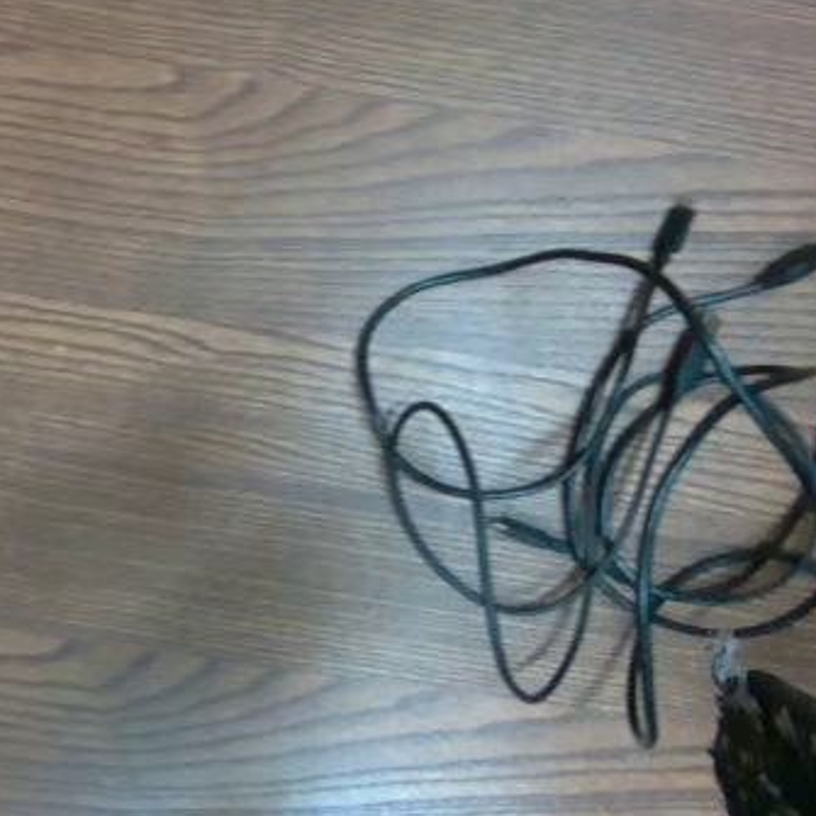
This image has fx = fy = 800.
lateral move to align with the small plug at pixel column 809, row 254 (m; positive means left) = -0.235
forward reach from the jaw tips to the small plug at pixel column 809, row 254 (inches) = 12.7
